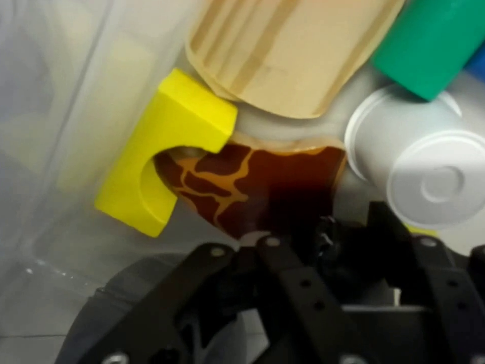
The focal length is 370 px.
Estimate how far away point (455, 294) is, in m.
0.092
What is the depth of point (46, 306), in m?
0.241
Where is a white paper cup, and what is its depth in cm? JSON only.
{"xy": [420, 157], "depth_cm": 12.8}
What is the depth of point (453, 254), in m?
0.130
